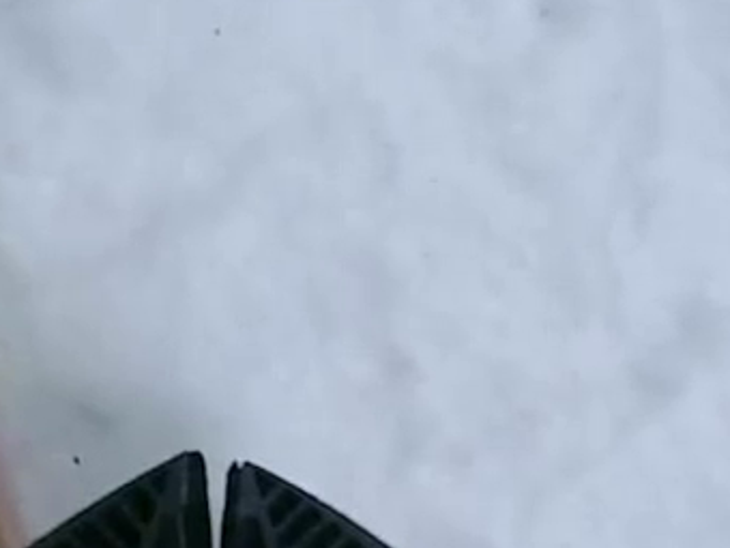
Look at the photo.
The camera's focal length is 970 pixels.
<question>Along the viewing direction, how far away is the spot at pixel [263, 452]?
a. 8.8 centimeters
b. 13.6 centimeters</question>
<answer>b</answer>
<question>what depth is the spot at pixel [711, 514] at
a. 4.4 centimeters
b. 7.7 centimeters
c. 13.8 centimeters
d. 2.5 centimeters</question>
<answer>c</answer>
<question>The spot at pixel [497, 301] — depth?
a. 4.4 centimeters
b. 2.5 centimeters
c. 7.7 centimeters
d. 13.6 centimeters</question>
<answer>d</answer>
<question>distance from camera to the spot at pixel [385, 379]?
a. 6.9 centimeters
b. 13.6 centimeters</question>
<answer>b</answer>
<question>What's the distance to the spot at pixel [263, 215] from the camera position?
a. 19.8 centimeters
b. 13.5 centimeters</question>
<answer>b</answer>
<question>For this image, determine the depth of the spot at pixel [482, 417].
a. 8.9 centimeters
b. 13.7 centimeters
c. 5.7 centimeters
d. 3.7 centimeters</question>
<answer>b</answer>
